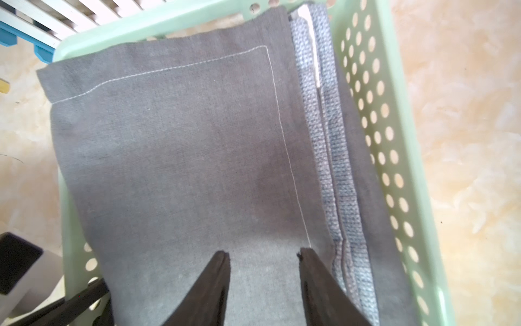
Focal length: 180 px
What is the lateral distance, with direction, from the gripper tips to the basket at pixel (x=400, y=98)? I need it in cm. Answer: About 8.6 cm right.
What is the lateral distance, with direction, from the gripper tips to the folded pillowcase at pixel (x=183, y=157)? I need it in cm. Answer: About 5.7 cm left.
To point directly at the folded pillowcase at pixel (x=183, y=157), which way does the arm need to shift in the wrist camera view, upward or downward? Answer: Looks like up.
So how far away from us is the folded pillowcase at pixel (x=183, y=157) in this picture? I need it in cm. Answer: Roughly 13.4 cm.
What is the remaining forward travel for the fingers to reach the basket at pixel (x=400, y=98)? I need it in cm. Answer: About 5.5 cm, forward only.
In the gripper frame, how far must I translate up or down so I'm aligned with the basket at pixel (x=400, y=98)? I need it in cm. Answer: Go 7.0 cm up.
